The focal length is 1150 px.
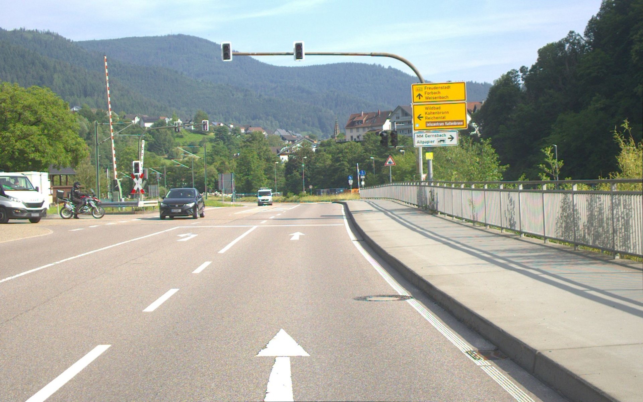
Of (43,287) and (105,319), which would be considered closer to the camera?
(105,319)

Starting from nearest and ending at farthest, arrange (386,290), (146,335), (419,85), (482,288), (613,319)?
(613,319)
(146,335)
(482,288)
(386,290)
(419,85)

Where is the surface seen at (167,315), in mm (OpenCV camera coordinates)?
(-1805, 1405, 13677)

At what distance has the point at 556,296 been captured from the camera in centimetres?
1343

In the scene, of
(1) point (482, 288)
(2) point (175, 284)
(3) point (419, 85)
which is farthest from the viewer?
(3) point (419, 85)

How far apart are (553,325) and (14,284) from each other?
1012 centimetres

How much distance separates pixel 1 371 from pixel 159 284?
8.61 meters

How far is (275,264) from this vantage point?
2272cm

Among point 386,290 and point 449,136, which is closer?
point 386,290

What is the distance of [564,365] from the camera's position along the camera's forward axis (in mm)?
8605

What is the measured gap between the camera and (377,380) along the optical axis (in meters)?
9.08

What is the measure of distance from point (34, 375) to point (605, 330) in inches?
199

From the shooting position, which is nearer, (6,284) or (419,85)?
(6,284)

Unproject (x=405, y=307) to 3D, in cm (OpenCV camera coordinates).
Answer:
(110, 140, 1470)

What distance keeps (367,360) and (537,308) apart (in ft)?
9.84

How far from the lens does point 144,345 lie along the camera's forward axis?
11069 mm

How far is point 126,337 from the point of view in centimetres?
1173

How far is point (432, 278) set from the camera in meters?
16.7

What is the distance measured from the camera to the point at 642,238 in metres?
16.2

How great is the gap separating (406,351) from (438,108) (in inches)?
1442

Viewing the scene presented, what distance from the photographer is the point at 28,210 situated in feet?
158

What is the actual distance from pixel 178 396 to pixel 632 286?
7.53 m

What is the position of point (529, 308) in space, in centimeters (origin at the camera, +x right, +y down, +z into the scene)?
(227, 120, 1242)
